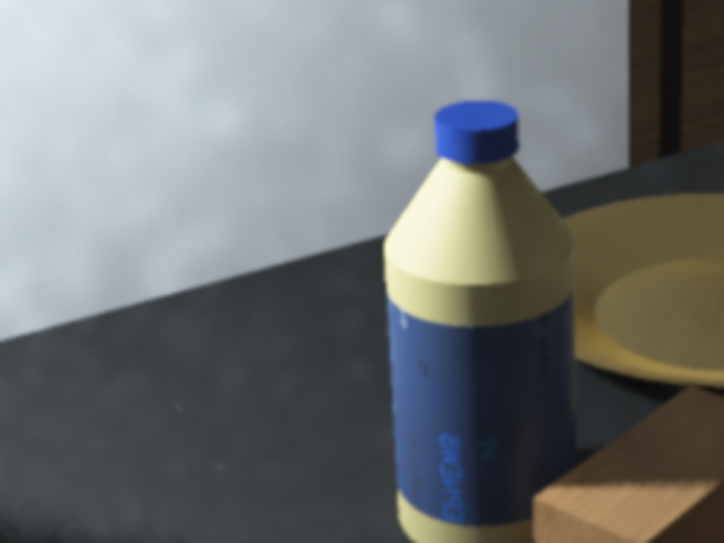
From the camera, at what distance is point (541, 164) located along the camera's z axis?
1.405 metres

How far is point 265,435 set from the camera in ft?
2.466

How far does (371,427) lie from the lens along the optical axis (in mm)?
751

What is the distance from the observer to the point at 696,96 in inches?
114.56

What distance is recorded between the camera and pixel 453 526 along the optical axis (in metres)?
0.656

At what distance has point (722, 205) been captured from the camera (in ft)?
2.922

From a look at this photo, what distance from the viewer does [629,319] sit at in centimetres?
81.5

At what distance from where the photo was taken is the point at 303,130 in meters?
1.288
